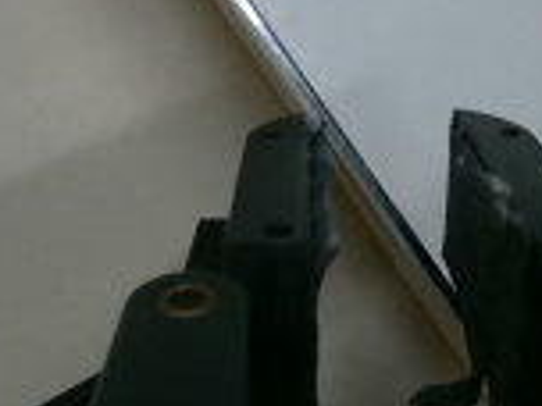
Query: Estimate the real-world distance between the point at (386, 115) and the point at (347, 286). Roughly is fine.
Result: 3 cm
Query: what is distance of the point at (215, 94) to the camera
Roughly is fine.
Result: 12 cm
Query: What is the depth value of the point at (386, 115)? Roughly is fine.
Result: 13 cm
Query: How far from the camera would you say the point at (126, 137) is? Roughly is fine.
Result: 12 cm
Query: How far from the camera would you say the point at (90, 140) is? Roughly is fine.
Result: 12 cm
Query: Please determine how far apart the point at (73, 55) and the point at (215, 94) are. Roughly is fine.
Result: 2 cm
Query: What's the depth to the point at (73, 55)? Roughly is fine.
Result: 12 cm
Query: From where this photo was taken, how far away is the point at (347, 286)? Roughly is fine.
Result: 12 cm
